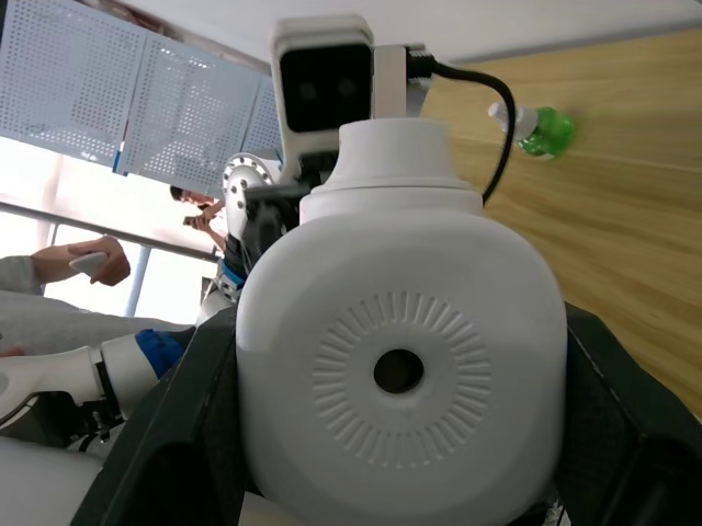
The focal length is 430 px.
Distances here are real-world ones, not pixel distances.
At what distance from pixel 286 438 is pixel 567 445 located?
4.8 centimetres

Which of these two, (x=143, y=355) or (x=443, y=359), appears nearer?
(x=443, y=359)

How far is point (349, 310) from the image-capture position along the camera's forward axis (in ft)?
0.23

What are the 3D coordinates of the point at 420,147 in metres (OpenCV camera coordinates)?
(0.013, -0.021, 0.078)

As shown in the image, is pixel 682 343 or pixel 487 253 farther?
pixel 682 343

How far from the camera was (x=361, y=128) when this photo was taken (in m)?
0.08

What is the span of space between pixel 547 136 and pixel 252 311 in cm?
40.0

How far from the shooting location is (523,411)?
0.235 ft

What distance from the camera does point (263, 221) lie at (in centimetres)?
21.4

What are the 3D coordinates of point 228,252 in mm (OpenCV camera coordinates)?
(-97, -8, 342)

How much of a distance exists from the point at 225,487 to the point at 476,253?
0.05 meters

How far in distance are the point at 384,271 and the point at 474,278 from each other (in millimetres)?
15

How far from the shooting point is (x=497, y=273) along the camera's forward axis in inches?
2.77

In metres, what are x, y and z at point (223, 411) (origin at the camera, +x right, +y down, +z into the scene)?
(-0.020, 0.023, 0.067)

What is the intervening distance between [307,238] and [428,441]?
40 mm

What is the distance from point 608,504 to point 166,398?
6.7cm

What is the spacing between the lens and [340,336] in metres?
0.07

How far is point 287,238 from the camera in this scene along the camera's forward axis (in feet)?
0.24

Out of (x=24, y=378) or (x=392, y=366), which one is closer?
(x=392, y=366)

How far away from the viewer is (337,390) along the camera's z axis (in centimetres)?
7.2

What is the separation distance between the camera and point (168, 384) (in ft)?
0.22
